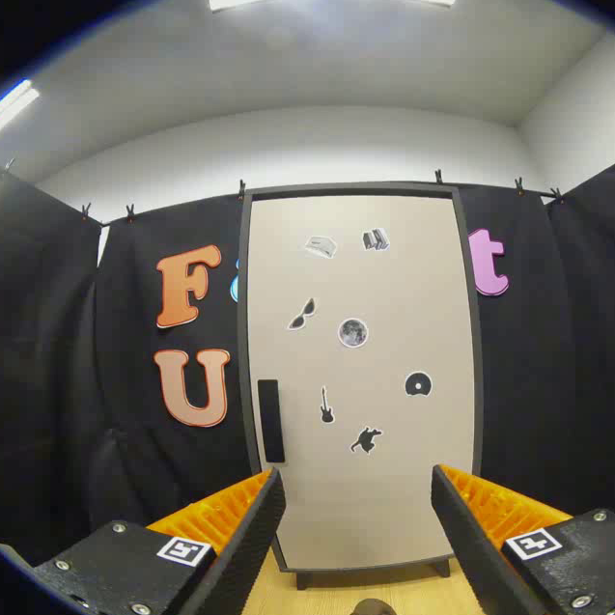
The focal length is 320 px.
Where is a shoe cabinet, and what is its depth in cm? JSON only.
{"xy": [364, 483], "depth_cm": 43.6}
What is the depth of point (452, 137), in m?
1.311
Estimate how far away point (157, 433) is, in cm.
93.6
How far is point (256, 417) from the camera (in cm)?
43.4
